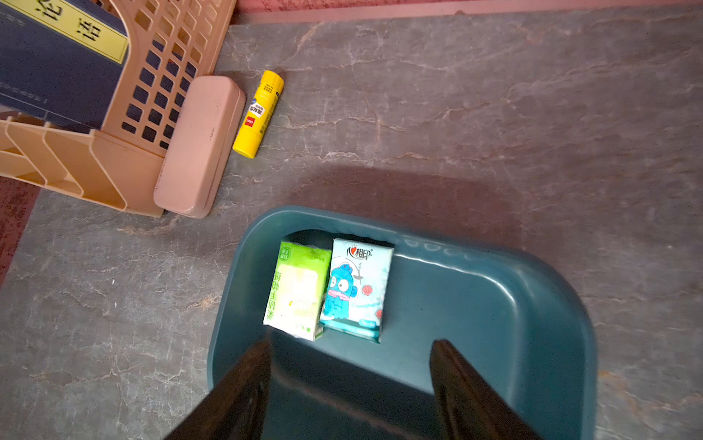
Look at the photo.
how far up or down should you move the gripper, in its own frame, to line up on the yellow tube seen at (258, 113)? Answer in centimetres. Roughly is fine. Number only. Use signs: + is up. 6
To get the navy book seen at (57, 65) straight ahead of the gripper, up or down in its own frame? up
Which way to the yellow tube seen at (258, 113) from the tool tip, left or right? left
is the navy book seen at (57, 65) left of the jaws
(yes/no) yes
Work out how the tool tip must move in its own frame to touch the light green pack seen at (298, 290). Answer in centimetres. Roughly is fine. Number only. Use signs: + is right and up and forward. -4, -6, 10
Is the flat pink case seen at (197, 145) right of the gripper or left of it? left
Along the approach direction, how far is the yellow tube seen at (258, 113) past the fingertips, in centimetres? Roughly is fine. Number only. 24
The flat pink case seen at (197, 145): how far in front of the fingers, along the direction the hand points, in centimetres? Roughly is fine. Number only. 23
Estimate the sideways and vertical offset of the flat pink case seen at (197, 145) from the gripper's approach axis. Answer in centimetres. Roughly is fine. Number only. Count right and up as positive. -18, 3
